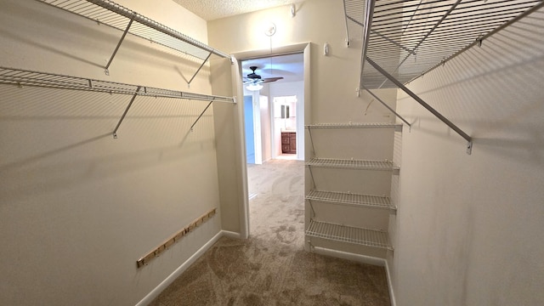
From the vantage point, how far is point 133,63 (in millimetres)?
1521

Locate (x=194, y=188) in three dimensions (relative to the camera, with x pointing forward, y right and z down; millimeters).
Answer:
(2180, -765, 347)

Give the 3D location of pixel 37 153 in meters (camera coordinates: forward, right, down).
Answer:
(1.09, -1.15, 0.00)

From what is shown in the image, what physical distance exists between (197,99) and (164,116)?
12.7 inches

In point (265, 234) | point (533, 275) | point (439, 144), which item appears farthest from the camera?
point (265, 234)

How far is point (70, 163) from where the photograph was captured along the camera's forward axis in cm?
121

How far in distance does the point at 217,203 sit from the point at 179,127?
1014mm

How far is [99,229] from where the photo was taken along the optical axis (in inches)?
54.1

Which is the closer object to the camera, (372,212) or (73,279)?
(73,279)

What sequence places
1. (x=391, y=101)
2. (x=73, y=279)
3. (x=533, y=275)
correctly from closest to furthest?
(x=533, y=275) < (x=73, y=279) < (x=391, y=101)

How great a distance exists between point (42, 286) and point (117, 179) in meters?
0.62

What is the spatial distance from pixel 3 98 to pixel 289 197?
342 centimetres

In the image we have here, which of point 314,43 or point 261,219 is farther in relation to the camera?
point 261,219

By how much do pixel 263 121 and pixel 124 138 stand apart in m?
5.19

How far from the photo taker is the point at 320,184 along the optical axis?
218cm

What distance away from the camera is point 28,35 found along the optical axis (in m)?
1.05

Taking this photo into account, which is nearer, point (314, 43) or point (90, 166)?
point (90, 166)

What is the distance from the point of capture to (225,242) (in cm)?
253

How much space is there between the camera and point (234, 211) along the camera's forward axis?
8.39 ft

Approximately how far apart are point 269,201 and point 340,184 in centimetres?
183

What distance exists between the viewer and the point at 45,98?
1.11 m

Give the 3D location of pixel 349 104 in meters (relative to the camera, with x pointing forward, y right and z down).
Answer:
(1.95, 0.69, -0.43)

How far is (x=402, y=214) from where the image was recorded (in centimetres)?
150
